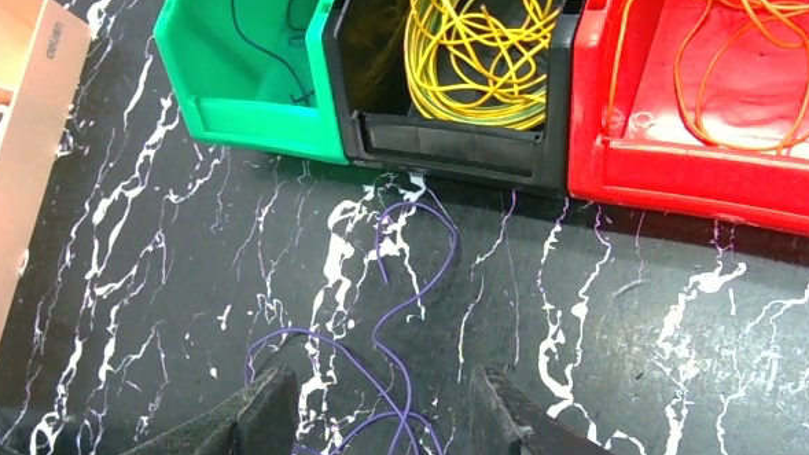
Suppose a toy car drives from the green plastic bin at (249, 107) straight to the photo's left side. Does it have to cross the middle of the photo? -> no
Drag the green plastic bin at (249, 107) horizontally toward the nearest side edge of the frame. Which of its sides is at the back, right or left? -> right
